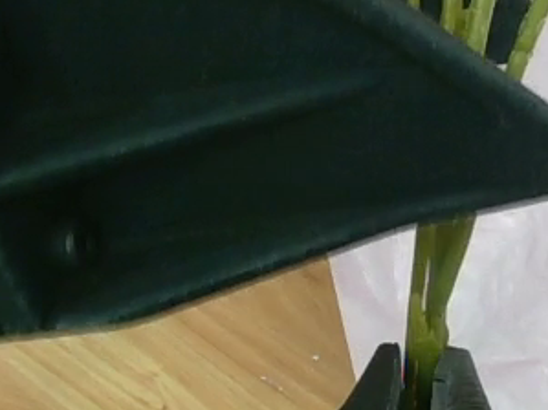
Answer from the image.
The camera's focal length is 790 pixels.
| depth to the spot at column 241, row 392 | 0.376 m |
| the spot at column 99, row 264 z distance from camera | 0.117 m |
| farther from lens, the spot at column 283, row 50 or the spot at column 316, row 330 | the spot at column 316, row 330 |
